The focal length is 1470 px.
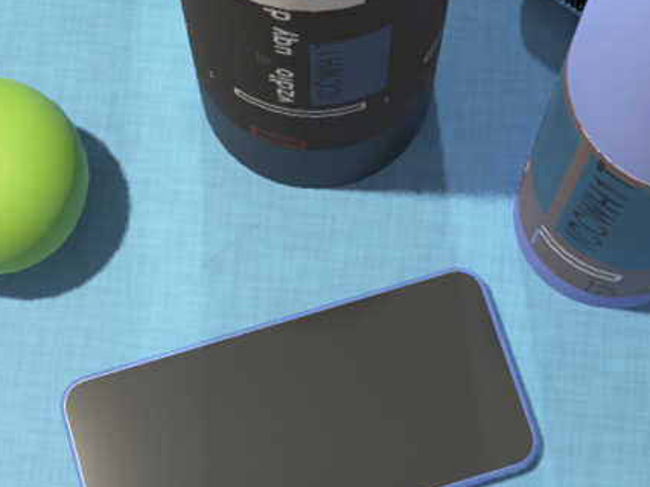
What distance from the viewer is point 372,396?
1.678 ft

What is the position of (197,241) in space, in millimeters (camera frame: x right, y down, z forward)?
(-47, -1, 537)

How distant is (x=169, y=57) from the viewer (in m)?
0.56

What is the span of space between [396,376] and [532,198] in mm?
78

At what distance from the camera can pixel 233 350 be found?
51.6cm

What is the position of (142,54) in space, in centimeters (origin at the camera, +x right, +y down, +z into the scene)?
(-7.0, -7.2, 55.9)

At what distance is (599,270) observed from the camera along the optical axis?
1.607 ft

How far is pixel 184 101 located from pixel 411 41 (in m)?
0.13

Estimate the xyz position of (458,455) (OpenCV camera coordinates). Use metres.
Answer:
(0.046, 0.073, 0.505)

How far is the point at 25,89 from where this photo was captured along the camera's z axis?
1.642ft

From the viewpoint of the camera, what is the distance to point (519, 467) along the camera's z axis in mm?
505

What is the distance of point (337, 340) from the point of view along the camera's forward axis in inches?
20.37

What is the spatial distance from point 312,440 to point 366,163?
101 millimetres

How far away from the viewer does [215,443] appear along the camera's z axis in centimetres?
50.7

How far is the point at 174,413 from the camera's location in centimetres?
51.0
